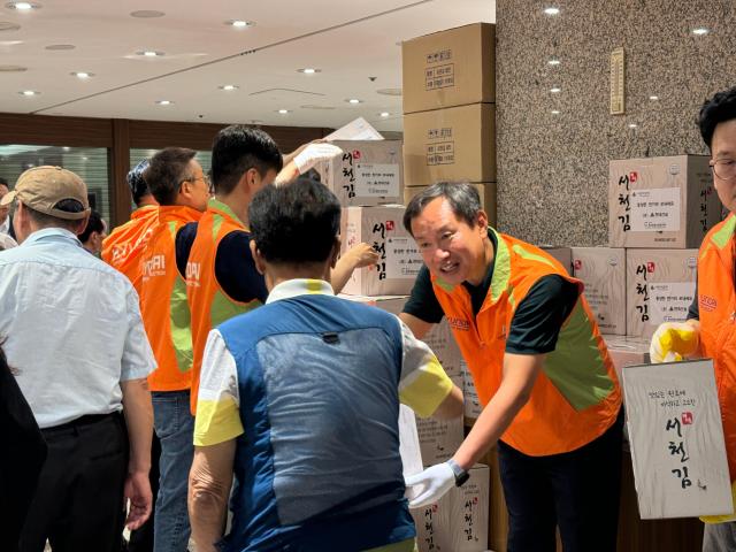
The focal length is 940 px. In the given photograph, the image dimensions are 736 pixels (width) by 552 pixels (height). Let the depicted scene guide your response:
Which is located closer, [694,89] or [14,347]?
[14,347]

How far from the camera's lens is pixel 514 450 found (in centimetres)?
251

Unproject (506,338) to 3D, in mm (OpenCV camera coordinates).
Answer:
(341, 154, 2316)

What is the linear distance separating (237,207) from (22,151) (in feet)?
39.8

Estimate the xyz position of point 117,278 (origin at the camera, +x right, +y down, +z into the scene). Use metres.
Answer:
(-0.64, 0.01, 2.41)

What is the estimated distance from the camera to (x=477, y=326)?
2416mm

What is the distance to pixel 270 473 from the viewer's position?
4.91ft

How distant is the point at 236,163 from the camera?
110 inches

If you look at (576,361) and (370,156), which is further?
(370,156)

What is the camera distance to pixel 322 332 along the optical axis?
156cm

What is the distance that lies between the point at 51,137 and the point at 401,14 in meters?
8.33

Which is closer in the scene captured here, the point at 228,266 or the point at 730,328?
the point at 730,328

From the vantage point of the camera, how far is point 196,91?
441 inches

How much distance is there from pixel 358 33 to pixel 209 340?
674 centimetres

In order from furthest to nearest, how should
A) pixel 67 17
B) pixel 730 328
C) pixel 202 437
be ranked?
1. pixel 67 17
2. pixel 730 328
3. pixel 202 437

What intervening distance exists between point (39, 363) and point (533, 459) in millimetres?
1263

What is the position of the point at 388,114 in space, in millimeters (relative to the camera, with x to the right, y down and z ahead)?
(297, -2385, 13898)

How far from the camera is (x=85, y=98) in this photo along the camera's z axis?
11.8 metres

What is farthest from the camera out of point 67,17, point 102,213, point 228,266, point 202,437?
point 102,213

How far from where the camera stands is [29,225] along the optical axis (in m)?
2.38

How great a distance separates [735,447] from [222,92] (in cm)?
996

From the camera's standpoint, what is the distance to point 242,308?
261 cm

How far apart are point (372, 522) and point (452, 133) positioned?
2.50m
